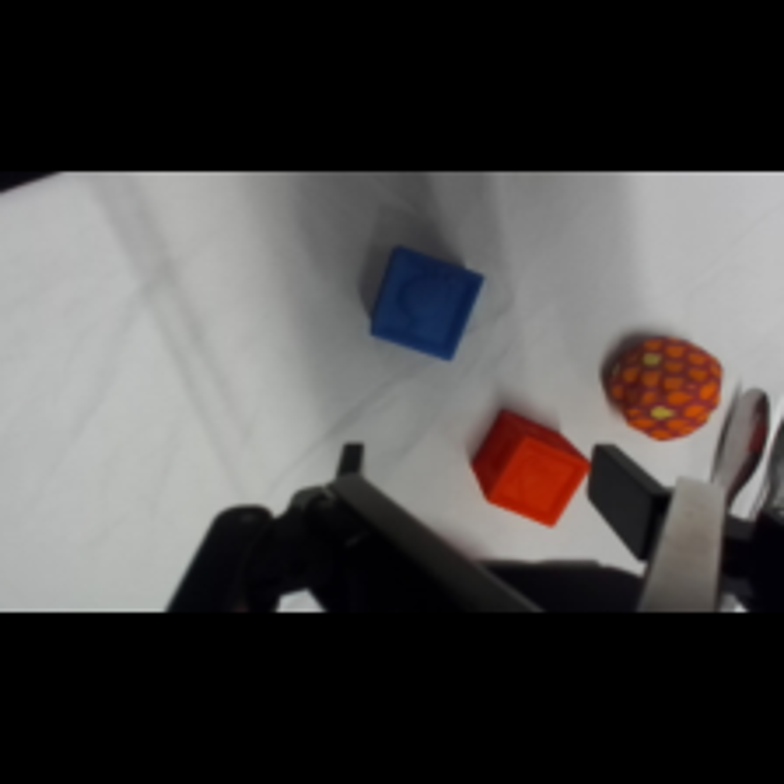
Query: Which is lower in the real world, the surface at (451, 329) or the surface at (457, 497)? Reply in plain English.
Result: The surface at (457, 497) is lower.
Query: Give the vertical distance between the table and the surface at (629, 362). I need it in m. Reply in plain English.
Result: It's 0.024 m up.
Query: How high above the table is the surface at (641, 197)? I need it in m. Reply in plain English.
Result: Its height is 0.000 m.
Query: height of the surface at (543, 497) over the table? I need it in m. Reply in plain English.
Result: Its height is 0.048 m.
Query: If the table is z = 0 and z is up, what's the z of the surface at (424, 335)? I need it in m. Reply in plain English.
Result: It's 0.048 m up.
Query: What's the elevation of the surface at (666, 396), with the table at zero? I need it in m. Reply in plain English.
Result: Its height is 0.047 m.
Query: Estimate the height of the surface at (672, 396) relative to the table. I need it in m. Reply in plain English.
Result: Its height is 0.049 m.
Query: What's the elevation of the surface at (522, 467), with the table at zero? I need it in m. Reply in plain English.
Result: Its height is 0.049 m.
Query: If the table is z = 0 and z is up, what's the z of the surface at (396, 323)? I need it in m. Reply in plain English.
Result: Its height is 0.048 m.
